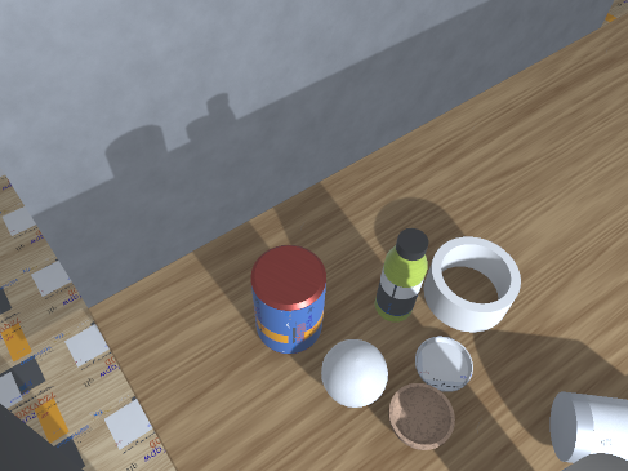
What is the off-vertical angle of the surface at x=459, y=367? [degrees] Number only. 90
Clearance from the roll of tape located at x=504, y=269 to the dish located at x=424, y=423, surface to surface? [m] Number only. 0.084
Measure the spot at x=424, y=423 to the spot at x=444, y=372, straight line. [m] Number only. 0.061
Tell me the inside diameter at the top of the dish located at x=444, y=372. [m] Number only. 0.058
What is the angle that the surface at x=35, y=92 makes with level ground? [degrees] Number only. 90
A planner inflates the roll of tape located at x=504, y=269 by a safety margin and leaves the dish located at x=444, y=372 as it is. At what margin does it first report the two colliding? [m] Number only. 0.018
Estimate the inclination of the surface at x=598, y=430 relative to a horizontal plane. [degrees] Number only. 19
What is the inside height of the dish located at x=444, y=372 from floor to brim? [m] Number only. 0.007
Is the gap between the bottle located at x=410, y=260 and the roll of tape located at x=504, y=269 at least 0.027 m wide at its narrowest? no
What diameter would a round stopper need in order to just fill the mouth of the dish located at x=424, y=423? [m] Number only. 0.057
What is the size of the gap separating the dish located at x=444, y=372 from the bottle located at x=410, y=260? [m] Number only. 0.034
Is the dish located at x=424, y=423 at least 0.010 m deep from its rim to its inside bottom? yes
